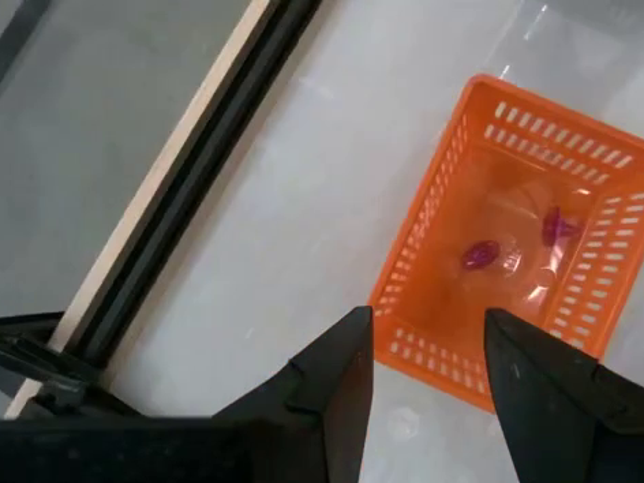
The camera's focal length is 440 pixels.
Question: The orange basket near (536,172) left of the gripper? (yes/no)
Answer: no

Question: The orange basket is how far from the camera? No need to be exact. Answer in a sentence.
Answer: From the lens, the orange basket is about 27 cm away.

